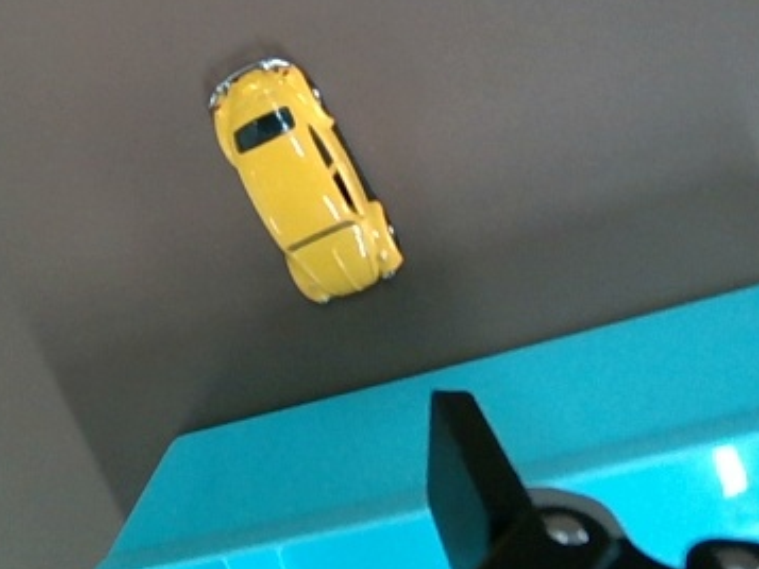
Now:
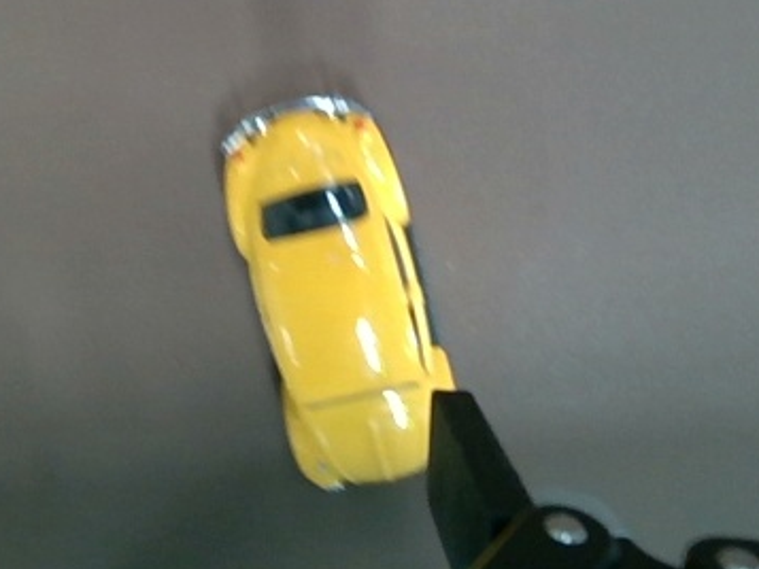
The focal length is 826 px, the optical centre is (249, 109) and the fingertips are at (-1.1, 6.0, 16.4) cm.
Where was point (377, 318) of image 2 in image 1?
[321, 186]
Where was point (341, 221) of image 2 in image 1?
[287, 131]
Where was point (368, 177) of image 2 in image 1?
[296, 103]
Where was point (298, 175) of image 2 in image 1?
[253, 110]
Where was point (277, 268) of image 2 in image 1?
[252, 168]
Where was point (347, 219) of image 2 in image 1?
[290, 130]
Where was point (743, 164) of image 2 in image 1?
[539, 50]
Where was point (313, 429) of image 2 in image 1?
[301, 266]
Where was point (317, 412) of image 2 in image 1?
[297, 252]
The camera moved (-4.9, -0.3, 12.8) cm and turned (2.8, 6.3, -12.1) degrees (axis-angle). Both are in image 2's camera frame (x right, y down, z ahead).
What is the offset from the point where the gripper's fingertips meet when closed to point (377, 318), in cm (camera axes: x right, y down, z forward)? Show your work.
Match in image 1: (321, 186)
Lens distortion: small
Without the rotation = (321, 186) rotated by (-2.8, -6.3, 12.1) degrees = (209, 230)
Disparity in x = 209 - 377 = -168 px
Pixels from centre = 209 - 249 = -40 px
Depth = (focal length * move right - pixels from centre * move ahead) / disparity = (826 * (-4.9) - (-40) * 12.8) / (-168) = (-4047.4 - (-512)) / (-168) = -3535.4 / (-168) = 21.0 cm
Right of the camera = (x - centre x) * depth / focal length = (377 - 249) * 21.0 / 826 = 3.3 cm
Down from the camera = (y - centre y) * depth / focal length = (318 - 109) * 21.0 / 826 = 5.3 cm
From the fingertips = (right, down, depth) - fingertips = (3.3, 5.3, 21.0) - (-1.1, 6.0, 16.4) = (4.4, -0.7, 4.6) cm
Between the fingers? no
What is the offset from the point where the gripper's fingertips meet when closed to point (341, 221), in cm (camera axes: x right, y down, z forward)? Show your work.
Match in image 1: (287, 131)
Lens distortion: small
Without the rotation = (287, 131) rotated by (-2.8, -6.3, 12.1) degrees = (187, 169)
Disparity in x = 187 - 341 = -154 px
Pixels from centre = 187 - 249 = -62 px
Depth = (focal length * move right - pixels from centre * move ahead) / disparity = (826 * (-4.9) - (-62) * 12.8) / (-154) = (-4047.4 - (-793.6)) / (-154) = -3253.8 / (-154) = 21.1 cm
Right of the camera = (x - centre x) * depth / focal length = (341 - 249) * 21.1 / 826 = 2.4 cm
Down from the camera = (y - centre y) * depth / focal length = (221 - 109) * 21.1 / 826 = 2.9 cm
From the fingertips = (right, down, depth) - fingertips = (2.4, 2.9, 21.1) - (-1.1, 6.0, 16.4) = (3.5, -3.1, 4.7) cm
Between the fingers? no
